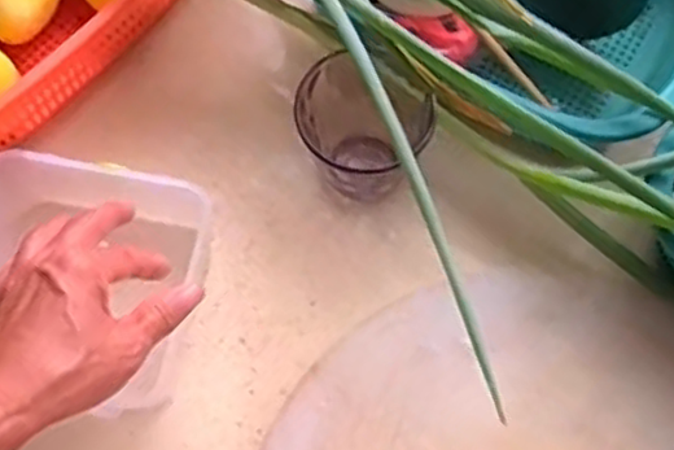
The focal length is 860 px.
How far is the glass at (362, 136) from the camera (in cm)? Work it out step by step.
Edges: (295, 88), (420, 155)
Actual span ~ 9.3 cm
Apparent span = sqrt((420 - 295)**2 + (155 - 88)**2) = 142 px
Depth = focal length * actual span / apparent span = 860 * 9.3 / 142 = 56.3 cm
